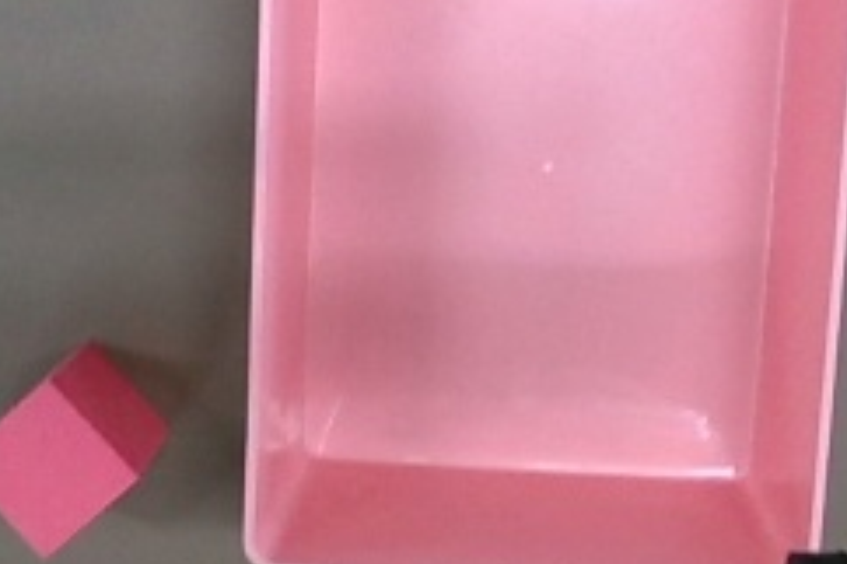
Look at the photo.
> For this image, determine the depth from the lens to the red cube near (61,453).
60.1 cm
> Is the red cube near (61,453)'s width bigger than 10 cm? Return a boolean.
false
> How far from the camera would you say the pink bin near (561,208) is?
64.1 cm
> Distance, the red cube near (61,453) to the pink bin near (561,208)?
25.2 cm
